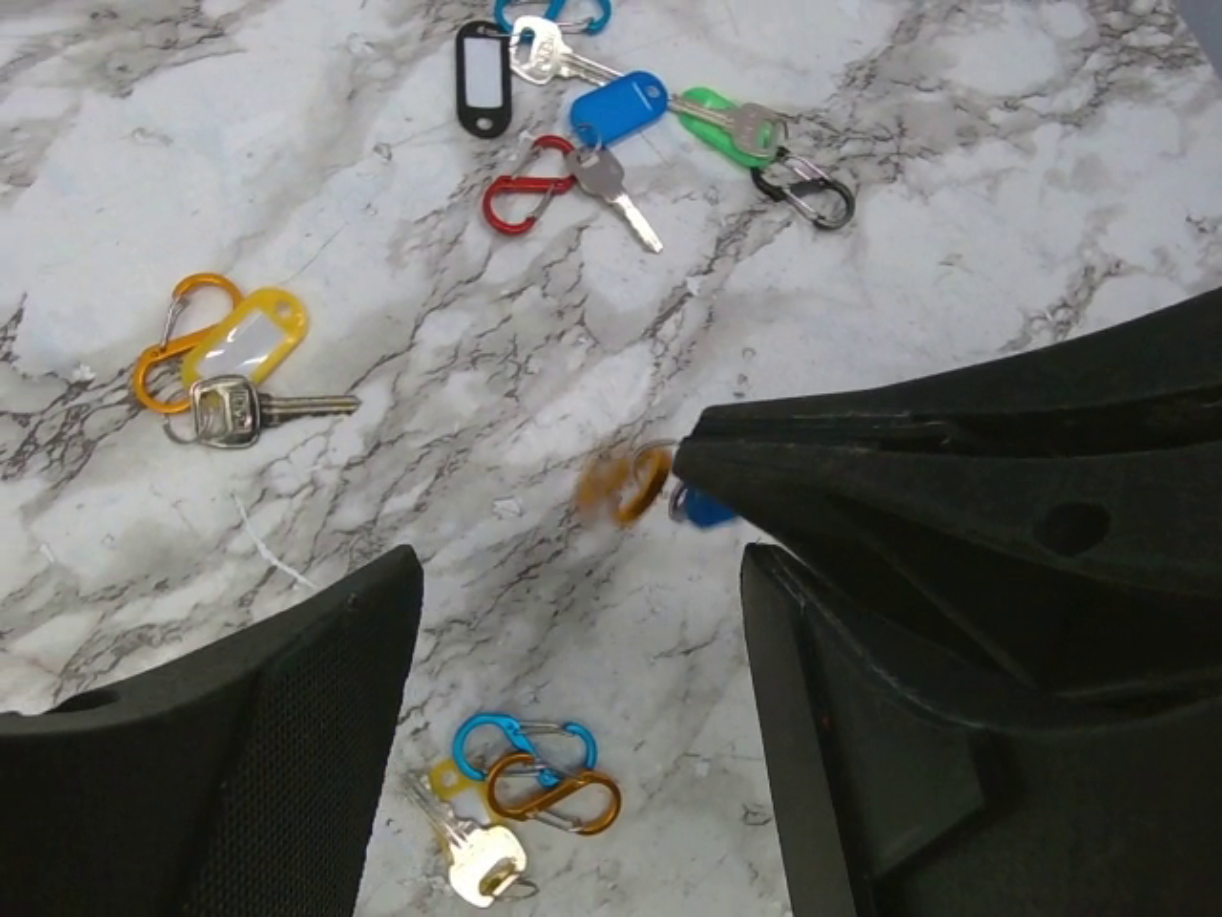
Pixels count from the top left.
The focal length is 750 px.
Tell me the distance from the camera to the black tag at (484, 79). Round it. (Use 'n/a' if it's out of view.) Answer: 30 cm.
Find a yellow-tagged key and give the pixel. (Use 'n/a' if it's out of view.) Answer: (230, 363)
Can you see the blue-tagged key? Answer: Yes.
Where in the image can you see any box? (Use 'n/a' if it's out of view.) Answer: n/a
